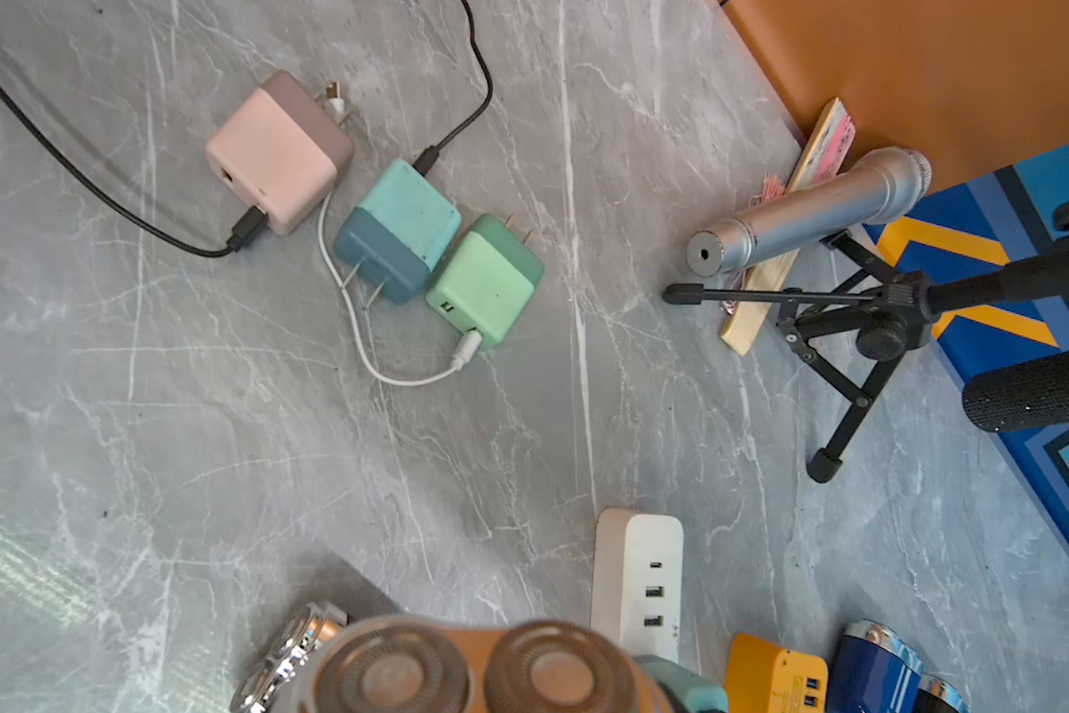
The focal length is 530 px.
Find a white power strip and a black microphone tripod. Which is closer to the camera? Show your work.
White power strip: pixel (638, 546), depth ≈ 27.9 cm
Black microphone tripod: pixel (860, 311), depth ≈ 30.9 cm
Comparison: 27.9 < 30.9
Closer to the camera: white power strip
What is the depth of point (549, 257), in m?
0.298
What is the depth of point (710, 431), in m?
0.340
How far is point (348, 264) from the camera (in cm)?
24.6
